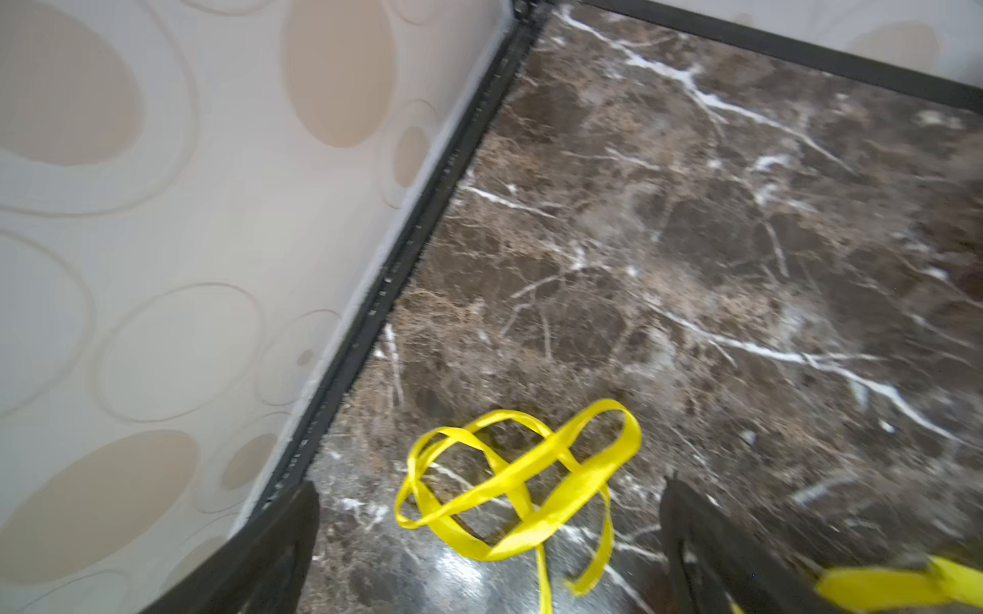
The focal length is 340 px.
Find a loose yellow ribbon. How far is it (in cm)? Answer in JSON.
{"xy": [511, 479], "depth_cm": 26.0}
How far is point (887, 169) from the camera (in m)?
0.253
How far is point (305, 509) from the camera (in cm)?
8.9
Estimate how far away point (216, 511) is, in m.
0.336
